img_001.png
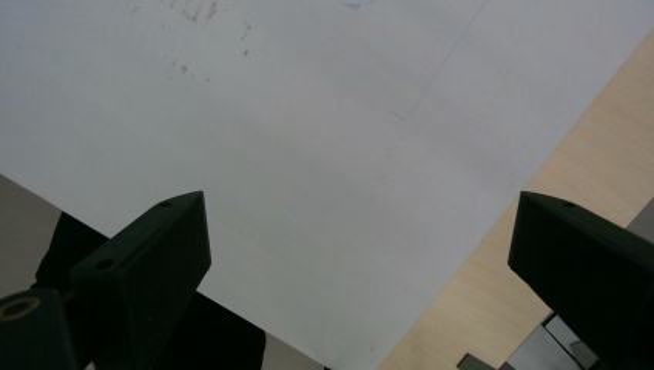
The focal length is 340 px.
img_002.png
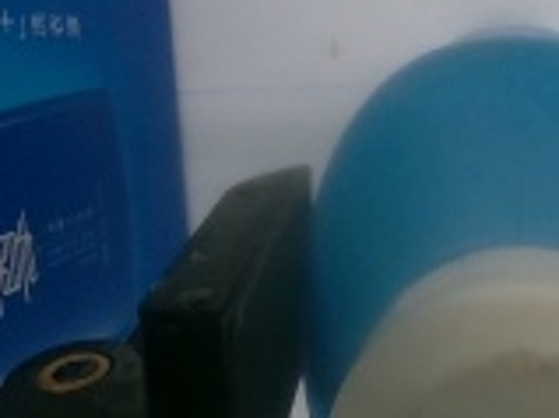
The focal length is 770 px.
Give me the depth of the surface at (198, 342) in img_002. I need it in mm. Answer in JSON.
{"answer_mm": 73}

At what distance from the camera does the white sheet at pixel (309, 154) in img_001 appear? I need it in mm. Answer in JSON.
{"answer_mm": 329}

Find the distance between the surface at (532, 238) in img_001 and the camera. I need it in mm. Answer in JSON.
{"answer_mm": 88}

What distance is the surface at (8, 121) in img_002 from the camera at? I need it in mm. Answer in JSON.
{"answer_mm": 188}

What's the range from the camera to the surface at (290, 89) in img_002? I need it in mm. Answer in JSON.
{"answer_mm": 266}

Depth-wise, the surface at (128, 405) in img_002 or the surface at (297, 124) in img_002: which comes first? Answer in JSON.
{"answer": "surface at (128, 405) in img_002"}

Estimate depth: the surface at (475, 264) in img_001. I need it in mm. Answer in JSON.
{"answer_mm": 346}

